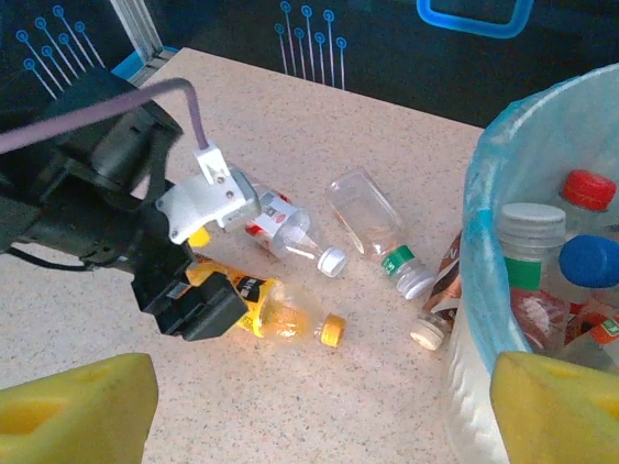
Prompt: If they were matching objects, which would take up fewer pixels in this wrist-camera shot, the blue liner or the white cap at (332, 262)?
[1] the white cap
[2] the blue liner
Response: [1]

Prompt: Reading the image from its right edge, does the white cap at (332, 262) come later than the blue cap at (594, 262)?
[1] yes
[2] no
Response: [1]

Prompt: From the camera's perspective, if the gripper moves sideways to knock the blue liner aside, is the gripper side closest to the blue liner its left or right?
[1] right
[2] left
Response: [1]

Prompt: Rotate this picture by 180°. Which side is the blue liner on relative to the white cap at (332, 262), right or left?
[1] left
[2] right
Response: [1]

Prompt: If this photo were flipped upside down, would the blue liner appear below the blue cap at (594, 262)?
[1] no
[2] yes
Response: [2]

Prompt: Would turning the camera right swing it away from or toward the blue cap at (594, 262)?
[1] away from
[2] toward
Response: [2]

